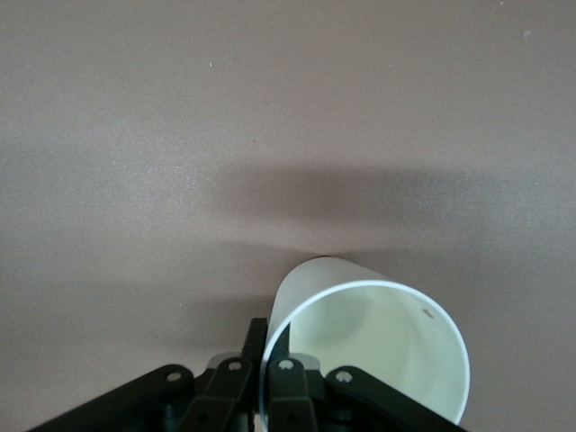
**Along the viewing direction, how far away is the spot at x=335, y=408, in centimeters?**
10.7

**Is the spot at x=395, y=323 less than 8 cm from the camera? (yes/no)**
No

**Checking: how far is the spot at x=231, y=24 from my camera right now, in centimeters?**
18.8

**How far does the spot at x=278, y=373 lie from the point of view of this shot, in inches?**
4.5

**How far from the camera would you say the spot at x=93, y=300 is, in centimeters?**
19.8

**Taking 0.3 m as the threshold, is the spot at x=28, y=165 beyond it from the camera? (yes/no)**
No

